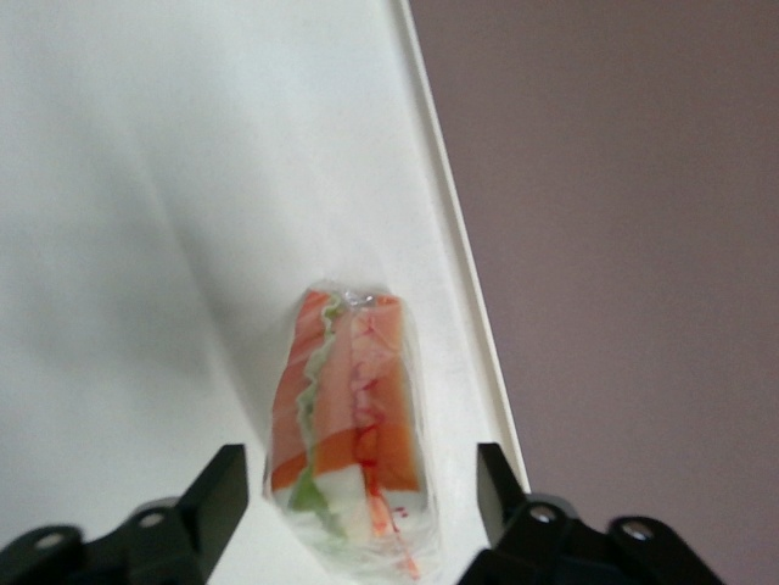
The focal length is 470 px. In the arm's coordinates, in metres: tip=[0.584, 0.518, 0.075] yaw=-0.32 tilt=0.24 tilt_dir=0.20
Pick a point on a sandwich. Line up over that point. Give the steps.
Sandwich: pixel (347, 402)
Where the gripper would land: (365, 454)
Error right in the picture ≈ -0.006 m
Error up in the picture ≈ 0.018 m
Picture right, in the arm's axes = (cos(yaw), sin(yaw)) = (cos(-0.32), sin(-0.32)) = (0.949, -0.315)
Picture up, in the arm's axes = (-sin(yaw), cos(yaw)) = (0.315, 0.949)
Move = error right × picture right + error up × picture up = -0.006 × (0.949, -0.315) + 0.018 × (0.315, 0.949) = (0.000, 0.019) m
Goal = tip + move = (0.584, 0.518) + (0.000, 0.019) = (0.584, 0.537) m
Length of the move = √(0.000² + 0.019²) = 0.019 m
Already lined up (within 0.02 m)? 0.019 < 0.02, so yes
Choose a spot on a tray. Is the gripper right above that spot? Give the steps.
Tray: pixel (146, 183)
Where the gripper would land: (365, 454)
Error right in the picture ≈ -0.087 m
Error up in the picture ≈ 0.105 m
Picture right, in the arm's axes = (cos(yaw), sin(yaw)) = (cos(-0.32), sin(-0.32)) = (0.949, -0.315)
Picture up, in the arm's axes = (-sin(yaw), cos(yaw)) = (0.315, 0.949)
Move = error right × picture right + error up × picture up = -0.087 × (0.949, -0.315) + 0.105 × (0.315, 0.949) = (-0.049, 0.127) m
Goal = tip + move = (0.584, 0.518) + (-0.049, 0.127) = (0.535, 0.645) m
Length of the move = √((-0.049)² + 0.127²) = 0.136 m
Lined up (within 0.02 m)? 0.136 ≥ 0.02, so no
